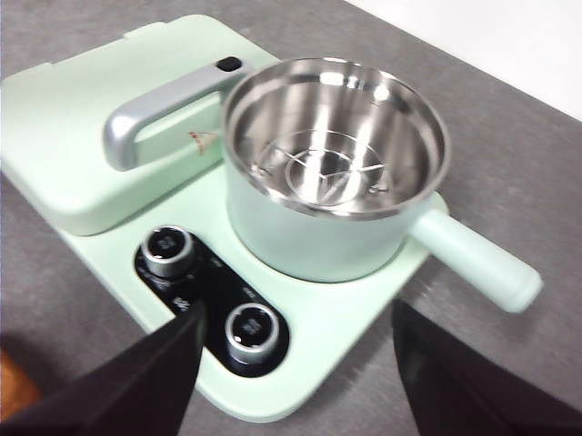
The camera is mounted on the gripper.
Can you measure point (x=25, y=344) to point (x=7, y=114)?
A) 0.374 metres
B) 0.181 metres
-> B
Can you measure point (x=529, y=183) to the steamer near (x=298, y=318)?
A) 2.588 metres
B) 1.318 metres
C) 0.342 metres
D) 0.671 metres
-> C
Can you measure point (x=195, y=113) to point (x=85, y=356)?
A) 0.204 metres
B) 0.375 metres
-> A
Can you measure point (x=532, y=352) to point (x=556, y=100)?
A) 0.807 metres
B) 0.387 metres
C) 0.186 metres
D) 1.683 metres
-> B
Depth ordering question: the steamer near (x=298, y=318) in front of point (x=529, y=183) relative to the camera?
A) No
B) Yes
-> B
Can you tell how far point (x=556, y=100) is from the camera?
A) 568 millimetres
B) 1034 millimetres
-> A
